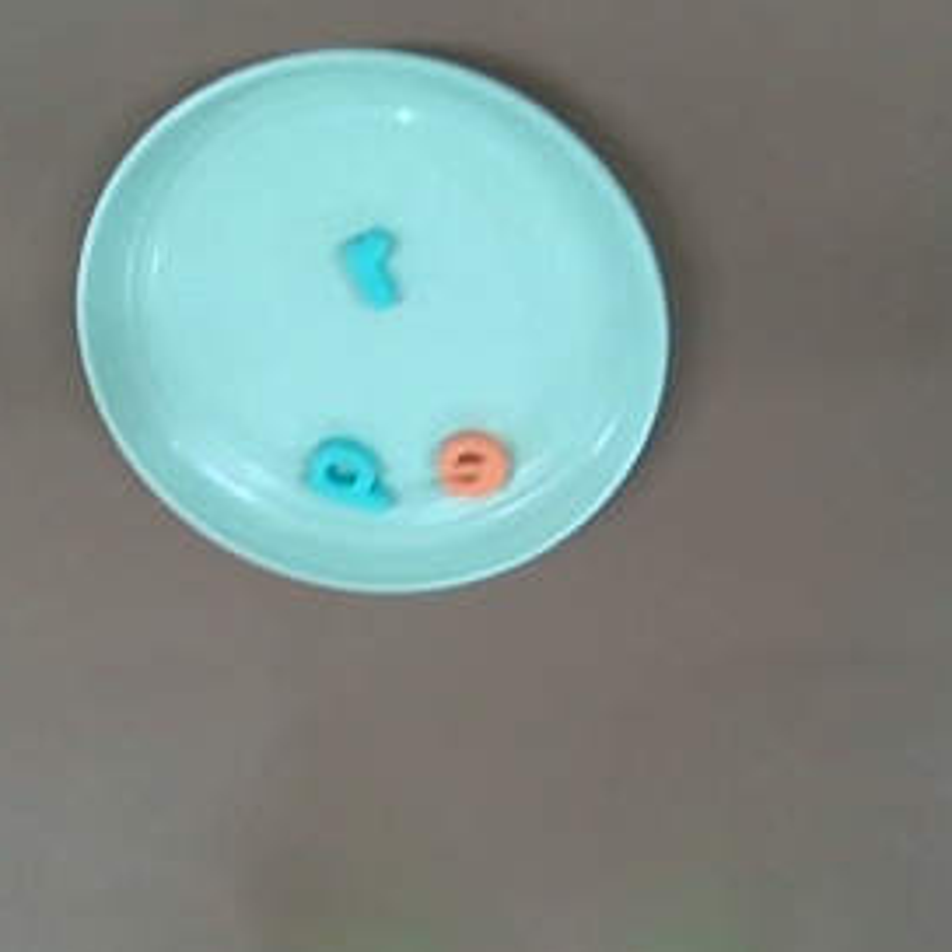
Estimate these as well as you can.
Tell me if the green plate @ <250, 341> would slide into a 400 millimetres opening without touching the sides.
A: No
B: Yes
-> B
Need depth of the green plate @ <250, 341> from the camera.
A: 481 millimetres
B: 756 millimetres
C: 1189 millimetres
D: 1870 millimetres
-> A
